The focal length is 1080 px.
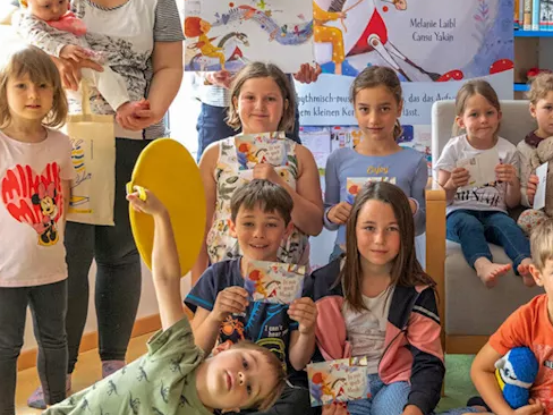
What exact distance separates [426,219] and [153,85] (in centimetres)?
91

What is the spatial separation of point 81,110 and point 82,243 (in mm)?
378

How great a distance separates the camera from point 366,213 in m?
2.90

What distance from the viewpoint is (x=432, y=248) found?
3.32 metres

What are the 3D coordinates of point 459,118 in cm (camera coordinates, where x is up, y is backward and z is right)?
(32, -379, 65)

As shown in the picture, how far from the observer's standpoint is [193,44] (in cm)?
323

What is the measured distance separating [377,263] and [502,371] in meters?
0.46

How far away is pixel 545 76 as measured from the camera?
152 inches

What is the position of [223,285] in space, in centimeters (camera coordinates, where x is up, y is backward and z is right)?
(-21, -295, -14)

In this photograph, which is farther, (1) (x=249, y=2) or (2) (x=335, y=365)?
(1) (x=249, y=2)

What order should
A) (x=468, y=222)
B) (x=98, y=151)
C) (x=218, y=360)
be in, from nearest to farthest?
(x=218, y=360) → (x=98, y=151) → (x=468, y=222)

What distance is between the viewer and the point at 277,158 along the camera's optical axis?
10.1 ft

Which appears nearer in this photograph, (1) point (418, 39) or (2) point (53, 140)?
(2) point (53, 140)

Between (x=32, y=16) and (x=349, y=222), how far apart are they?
1.01 meters

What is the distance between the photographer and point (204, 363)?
103 inches

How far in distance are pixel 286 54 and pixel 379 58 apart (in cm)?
84

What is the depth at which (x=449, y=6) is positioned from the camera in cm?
403

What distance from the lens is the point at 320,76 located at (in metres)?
4.11

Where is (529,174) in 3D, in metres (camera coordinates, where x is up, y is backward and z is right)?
(0.12, -3.73, 0.89)

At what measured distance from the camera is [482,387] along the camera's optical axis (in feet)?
8.70

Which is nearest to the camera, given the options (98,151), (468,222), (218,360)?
(218,360)

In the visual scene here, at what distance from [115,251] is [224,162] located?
490mm

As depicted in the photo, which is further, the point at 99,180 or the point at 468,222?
the point at 468,222
